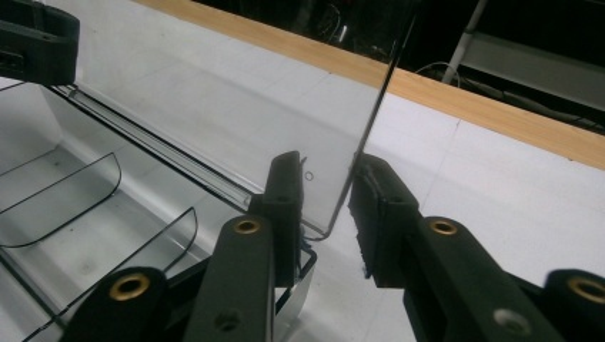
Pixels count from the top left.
Q: which one is more distant the spot at pixel (434, 180) or the spot at pixel (568, 111)
A: The spot at pixel (568, 111) is farther.
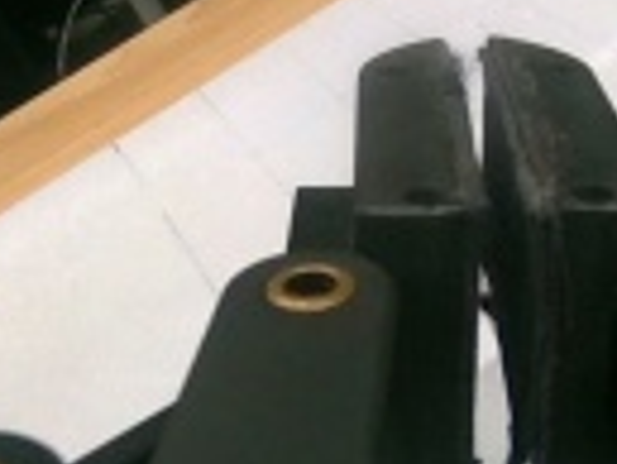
Q: which one is more distant the spot at pixel (251, 313) or the spot at pixel (169, 188)
A: The spot at pixel (169, 188) is farther.
